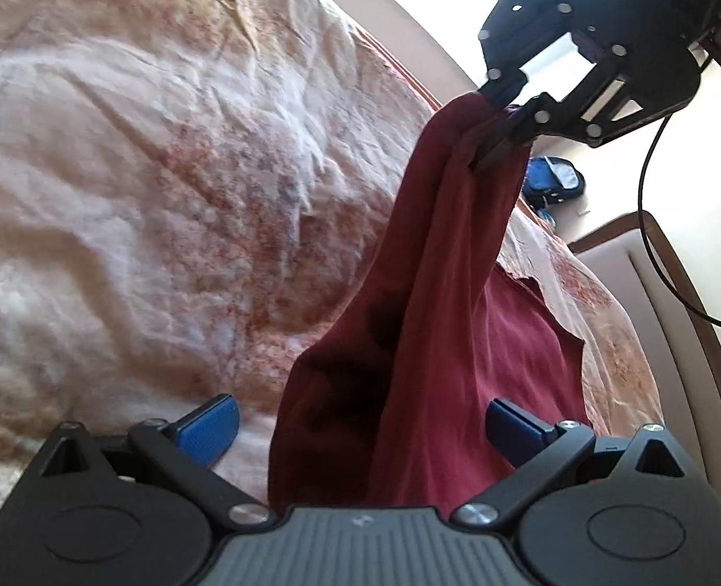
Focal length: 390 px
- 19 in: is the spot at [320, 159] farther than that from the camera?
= no
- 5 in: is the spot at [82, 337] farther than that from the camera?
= no
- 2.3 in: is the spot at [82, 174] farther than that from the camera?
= yes
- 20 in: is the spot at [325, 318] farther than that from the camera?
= no
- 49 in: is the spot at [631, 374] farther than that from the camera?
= no
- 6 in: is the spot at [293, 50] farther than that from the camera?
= yes
